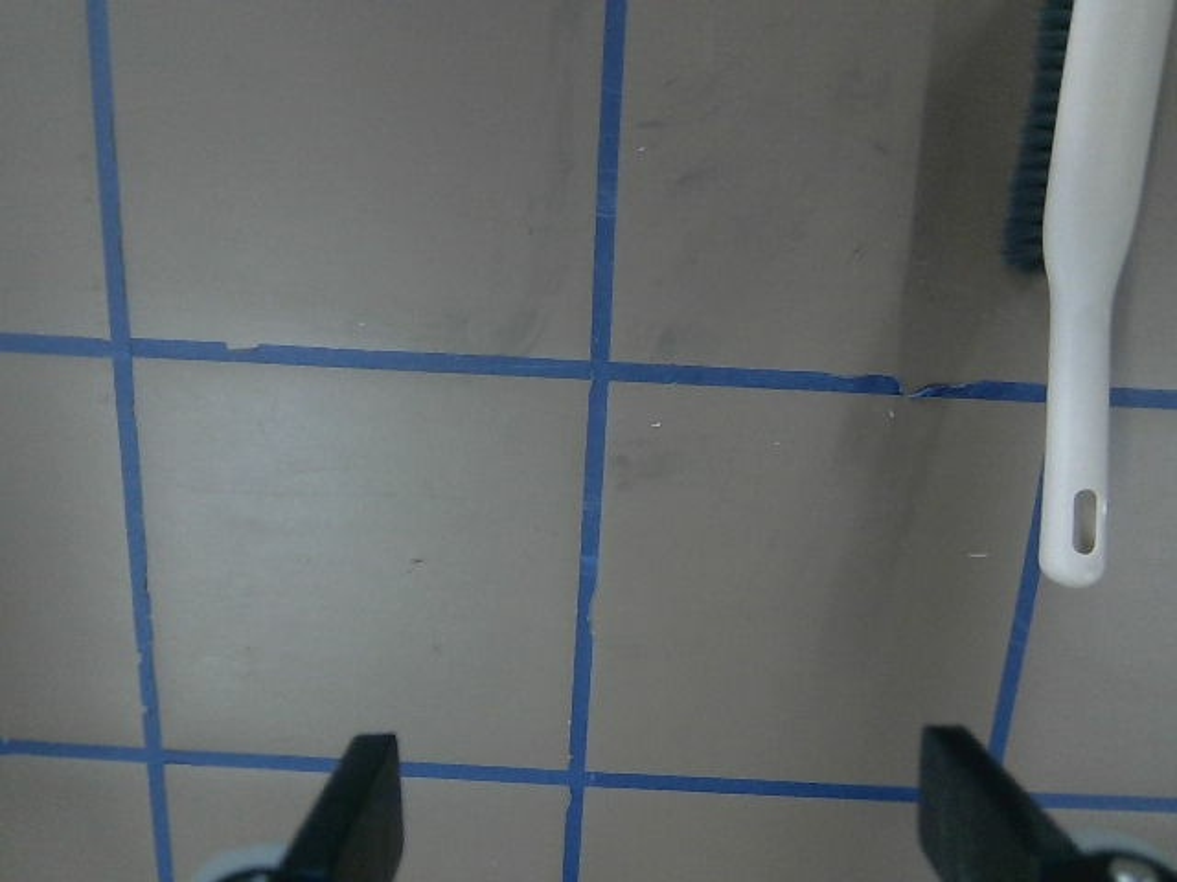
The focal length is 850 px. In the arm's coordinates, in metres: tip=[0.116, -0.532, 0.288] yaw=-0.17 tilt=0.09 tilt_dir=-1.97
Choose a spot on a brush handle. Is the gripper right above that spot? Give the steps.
Brush handle: pixel (1117, 41)
Going straight down, the gripper lands at: (627, 452)
Gap right in the image ≈ 0.200 m
Gap up in the image ≈ 0.180 m
Image right, in the arm's axes = (cos(yaw), sin(yaw)) = (cos(-0.17), sin(-0.17)) = (0.986, -0.169)
Image up, in the arm's axes = (-sin(yaw), cos(yaw)) = (0.169, 0.986)
Move = gap right × image right + gap up × image up = 0.200 × (0.986, -0.169) + 0.180 × (0.169, 0.986) = (0.228, 0.144) m
Goal = tip + move = (0.116, -0.532) + (0.228, 0.144) = (0.344, -0.388) m
Length of the move = √(0.228² + 0.144²) = 0.270 m
Lined up (within 0.02 m)? 0.270 ≥ 0.02, so no
